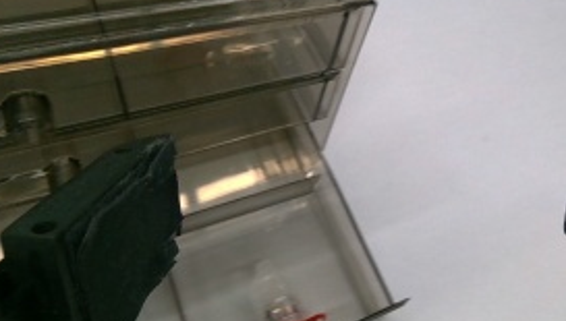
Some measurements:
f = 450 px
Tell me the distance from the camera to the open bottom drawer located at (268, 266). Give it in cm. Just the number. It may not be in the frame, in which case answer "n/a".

20.0

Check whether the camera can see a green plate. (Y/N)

N

